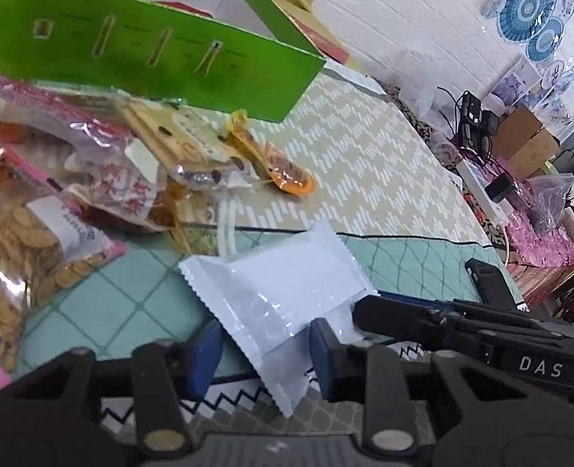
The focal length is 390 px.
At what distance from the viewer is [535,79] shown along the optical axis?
4.206 feet

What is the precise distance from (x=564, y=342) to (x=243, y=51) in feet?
0.835

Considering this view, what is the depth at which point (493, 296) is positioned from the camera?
0.345m

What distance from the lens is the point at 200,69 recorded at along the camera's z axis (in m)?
0.238

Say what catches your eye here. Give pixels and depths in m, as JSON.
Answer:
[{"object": "open green box", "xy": [111, 36], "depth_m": 0.188}, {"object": "white snack packet", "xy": [283, 292], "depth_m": 0.173}]

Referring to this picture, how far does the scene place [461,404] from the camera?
0.068 metres

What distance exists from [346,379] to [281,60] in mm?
231

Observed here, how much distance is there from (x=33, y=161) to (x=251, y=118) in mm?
193

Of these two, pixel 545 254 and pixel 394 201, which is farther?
pixel 545 254

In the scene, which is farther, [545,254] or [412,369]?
[545,254]

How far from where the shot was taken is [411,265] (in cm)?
29.6

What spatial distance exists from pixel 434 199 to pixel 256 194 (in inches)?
10.10

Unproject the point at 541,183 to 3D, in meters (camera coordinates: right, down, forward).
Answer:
(0.885, -0.172, 1.134)

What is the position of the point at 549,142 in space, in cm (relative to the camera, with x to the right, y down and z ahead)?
(109.7, -37.6, 132.3)

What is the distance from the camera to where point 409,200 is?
14.68 inches

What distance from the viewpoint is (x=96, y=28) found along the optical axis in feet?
0.587

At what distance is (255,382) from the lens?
0.160 meters

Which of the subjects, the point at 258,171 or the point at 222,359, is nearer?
the point at 222,359
